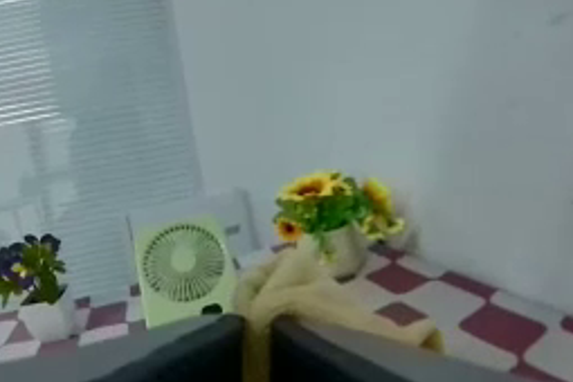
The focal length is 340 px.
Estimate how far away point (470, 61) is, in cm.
35.5
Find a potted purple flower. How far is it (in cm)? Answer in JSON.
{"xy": [28, 268], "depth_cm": 39.7}
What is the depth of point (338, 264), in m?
0.49
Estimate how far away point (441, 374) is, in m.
0.06
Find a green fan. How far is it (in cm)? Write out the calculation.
Location: (183, 264)
Edge pixels: (141, 279), (231, 260)
Size in pixels = sqrt((231 - 141)**2 + (279 - 260)**2) = 92 px
True size ~ 12.7 cm
Distance from the camera = focal length * true size / size in pixels = 340 * 12.7 / 92 = 46.9 cm
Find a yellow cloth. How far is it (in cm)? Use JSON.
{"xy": [268, 299], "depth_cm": 11.2}
